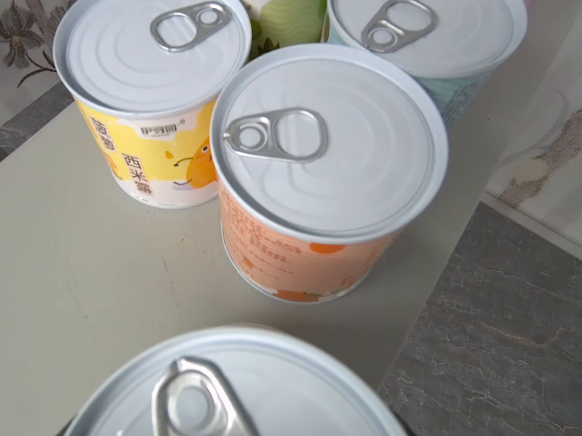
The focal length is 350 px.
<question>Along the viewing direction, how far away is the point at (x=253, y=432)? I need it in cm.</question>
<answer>7.1cm</answer>
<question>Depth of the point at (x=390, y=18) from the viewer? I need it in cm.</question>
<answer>15.2cm</answer>
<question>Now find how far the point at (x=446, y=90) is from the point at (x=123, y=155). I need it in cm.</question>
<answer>12.6cm</answer>
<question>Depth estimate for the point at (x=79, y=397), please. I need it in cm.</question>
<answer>12.6cm</answer>
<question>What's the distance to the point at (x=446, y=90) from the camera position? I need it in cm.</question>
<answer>14.3cm</answer>
